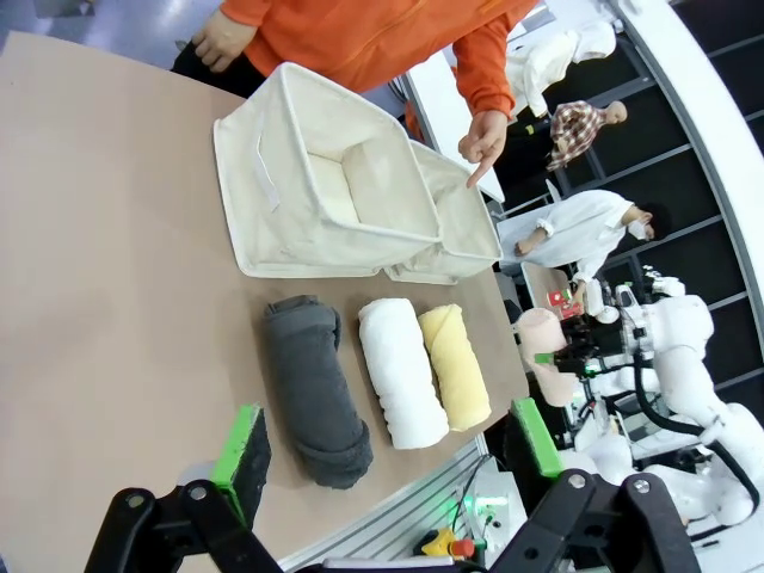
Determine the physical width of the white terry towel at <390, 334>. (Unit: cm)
8.1
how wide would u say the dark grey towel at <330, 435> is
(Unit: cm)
7.4
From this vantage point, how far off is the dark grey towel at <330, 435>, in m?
0.418
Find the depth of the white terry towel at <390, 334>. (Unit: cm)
57.2
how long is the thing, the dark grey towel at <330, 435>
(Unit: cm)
21.2
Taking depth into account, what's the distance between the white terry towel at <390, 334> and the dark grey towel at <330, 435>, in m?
0.189
